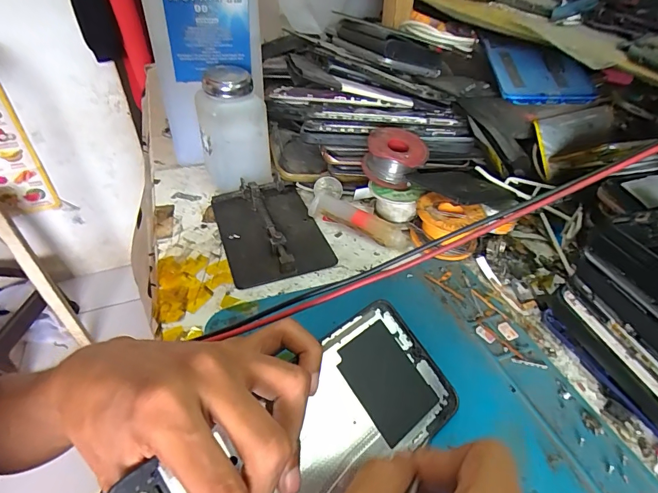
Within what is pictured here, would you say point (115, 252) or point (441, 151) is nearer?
point (441, 151)

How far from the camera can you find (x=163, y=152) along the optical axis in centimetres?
45.9

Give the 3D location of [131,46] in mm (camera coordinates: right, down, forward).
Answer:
(-589, -597, 1174)

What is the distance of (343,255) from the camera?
319mm

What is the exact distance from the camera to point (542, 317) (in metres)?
0.269

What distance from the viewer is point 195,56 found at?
0.353 m

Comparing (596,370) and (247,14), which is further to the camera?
(247,14)

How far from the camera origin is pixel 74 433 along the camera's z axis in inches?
6.72

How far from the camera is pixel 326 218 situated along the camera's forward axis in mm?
346

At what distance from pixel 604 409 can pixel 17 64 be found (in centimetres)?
149.0

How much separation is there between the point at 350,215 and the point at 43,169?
4.510 ft

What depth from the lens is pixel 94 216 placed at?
1462 millimetres

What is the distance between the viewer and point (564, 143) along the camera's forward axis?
364mm

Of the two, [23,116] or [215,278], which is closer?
[215,278]

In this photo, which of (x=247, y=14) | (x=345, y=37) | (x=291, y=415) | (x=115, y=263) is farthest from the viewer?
(x=115, y=263)

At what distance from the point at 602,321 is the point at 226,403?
8.01 inches

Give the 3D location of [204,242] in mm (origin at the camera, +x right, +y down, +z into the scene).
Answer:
(-102, -4, 323)

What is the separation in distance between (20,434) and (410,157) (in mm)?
341

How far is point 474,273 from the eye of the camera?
304mm

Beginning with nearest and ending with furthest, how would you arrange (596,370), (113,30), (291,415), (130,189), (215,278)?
1. (291,415)
2. (596,370)
3. (215,278)
4. (113,30)
5. (130,189)

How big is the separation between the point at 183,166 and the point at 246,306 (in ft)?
0.718

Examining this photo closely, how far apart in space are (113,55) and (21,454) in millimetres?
1214

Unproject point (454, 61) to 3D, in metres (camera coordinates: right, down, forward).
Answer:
(0.127, -0.188, 0.400)
